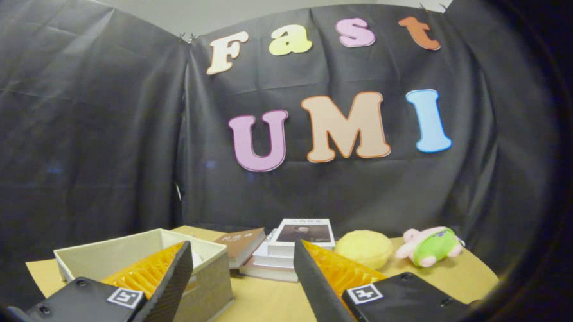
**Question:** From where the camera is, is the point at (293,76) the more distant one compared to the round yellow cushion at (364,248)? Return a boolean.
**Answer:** true

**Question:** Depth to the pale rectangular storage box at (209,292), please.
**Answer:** roughly 0.273 m

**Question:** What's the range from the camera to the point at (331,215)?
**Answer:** roughly 0.942 m

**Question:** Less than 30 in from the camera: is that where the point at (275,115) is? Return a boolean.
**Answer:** false

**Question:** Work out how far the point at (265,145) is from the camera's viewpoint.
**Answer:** roughly 1.063 m

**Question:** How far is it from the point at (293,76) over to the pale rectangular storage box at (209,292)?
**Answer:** roughly 1.077 m

